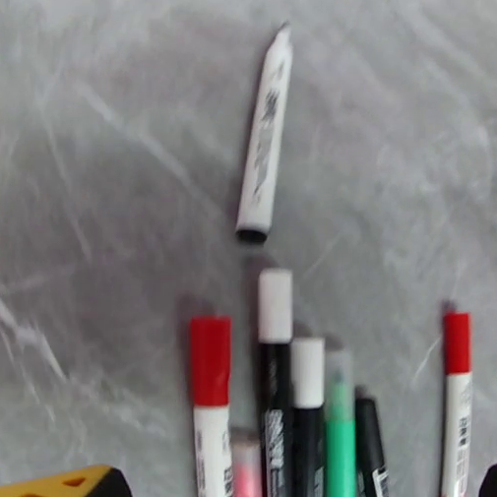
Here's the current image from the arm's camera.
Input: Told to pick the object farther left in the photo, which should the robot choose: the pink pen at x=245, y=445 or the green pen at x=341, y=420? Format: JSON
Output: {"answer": "the pink pen"}
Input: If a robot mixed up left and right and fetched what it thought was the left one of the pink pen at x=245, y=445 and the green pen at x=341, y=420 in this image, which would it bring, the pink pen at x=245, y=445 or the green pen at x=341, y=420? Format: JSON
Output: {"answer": "the green pen"}
